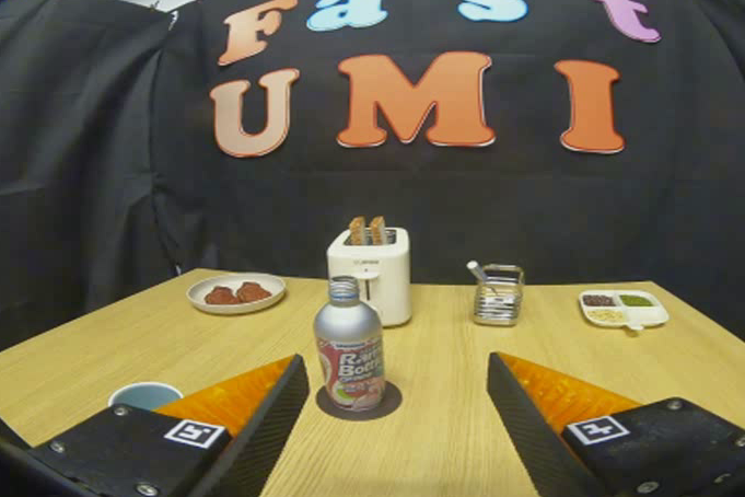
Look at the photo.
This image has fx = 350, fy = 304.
[request] Which is more close to camera, the white toaster or the light wooden table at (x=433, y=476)?
[reply] light wooden table
[request] How wide does the hand have to open to take the silver metal bottle in cm? Just the number.
[reply] 6.5
[request] Along the viewing direction, how far away is the silver metal bottle in cm? Just the number.
[reply] 33.0
